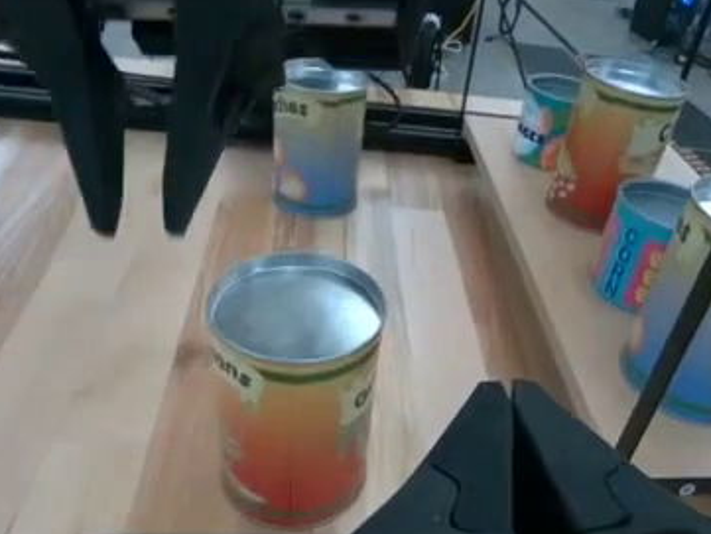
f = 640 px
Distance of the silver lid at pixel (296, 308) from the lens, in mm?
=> ~242 millimeters
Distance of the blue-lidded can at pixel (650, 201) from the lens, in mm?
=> ~364 millimeters
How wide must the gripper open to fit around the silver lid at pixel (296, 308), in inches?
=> ~2.5 inches
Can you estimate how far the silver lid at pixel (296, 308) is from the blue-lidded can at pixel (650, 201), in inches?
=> ~8.7 inches
